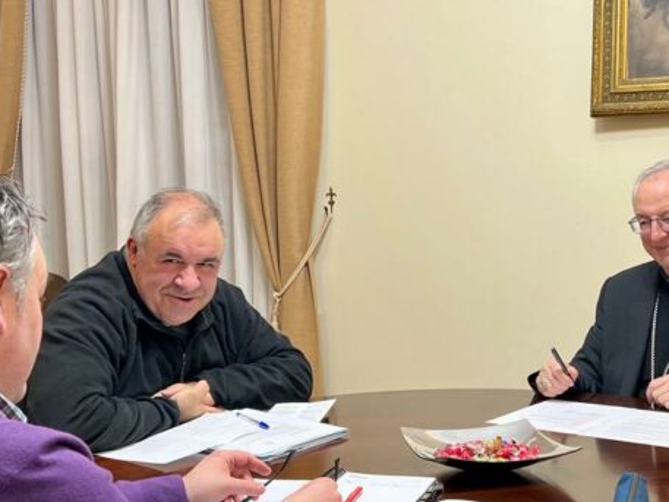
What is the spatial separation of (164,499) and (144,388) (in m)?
0.96

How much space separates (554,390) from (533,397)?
0.25 ft

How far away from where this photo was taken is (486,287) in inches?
139

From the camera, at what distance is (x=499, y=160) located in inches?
137

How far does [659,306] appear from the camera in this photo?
2666 mm

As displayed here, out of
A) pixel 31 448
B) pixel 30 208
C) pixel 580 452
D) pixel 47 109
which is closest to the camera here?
pixel 31 448

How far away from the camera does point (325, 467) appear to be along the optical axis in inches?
69.3

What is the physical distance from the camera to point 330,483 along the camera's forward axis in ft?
4.50

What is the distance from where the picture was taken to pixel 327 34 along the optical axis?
3860 millimetres

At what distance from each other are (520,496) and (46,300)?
2164 mm

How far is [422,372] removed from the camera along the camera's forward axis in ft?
12.2

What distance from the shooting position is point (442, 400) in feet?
8.19

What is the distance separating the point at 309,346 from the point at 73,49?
1.52m

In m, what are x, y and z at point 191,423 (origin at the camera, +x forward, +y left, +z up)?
(2.13, 0.29, -0.36)

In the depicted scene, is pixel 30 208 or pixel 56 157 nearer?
pixel 30 208

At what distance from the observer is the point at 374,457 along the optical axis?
1840mm

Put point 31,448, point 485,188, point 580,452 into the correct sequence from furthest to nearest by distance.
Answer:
1. point 485,188
2. point 580,452
3. point 31,448

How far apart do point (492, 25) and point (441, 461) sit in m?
2.16

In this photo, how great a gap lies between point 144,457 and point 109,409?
187 millimetres

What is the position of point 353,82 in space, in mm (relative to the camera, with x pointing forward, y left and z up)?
(3819, -77, 632)

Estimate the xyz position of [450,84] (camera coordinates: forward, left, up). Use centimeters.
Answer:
(359, -42, 60)

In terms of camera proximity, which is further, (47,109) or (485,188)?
(47,109)

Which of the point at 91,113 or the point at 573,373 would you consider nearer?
the point at 573,373
